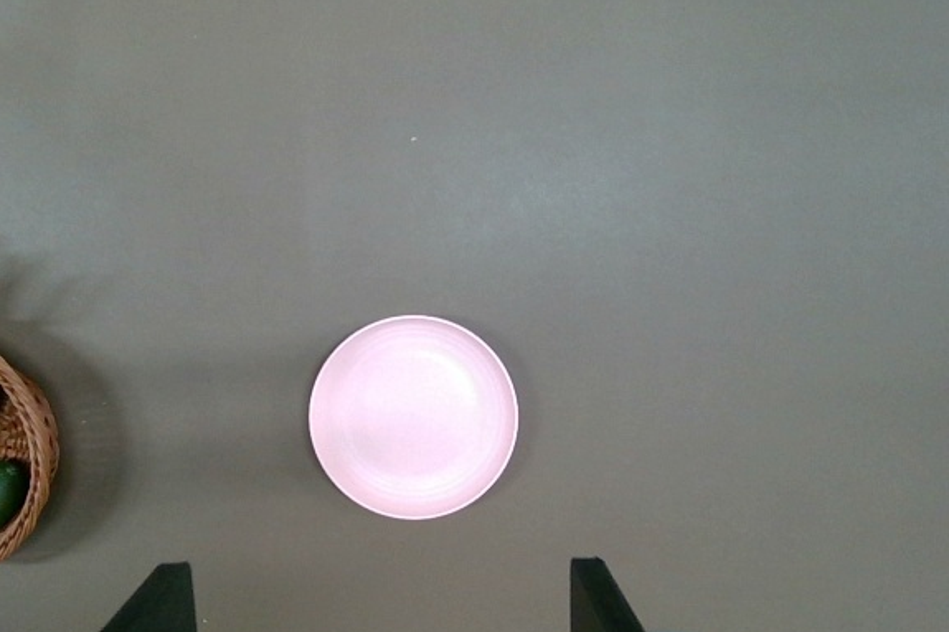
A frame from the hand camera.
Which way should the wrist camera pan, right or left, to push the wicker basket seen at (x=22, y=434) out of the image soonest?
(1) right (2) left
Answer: (1) right
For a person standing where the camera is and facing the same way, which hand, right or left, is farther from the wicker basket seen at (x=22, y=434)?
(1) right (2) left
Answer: (1) right
